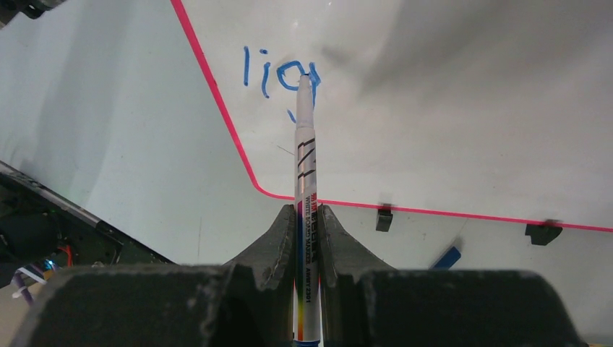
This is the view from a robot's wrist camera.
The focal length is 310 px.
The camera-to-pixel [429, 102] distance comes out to 19.0 centimeters.
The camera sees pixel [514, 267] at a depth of 32.5 centimeters.
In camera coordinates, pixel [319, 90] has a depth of 19.6 centimeters.
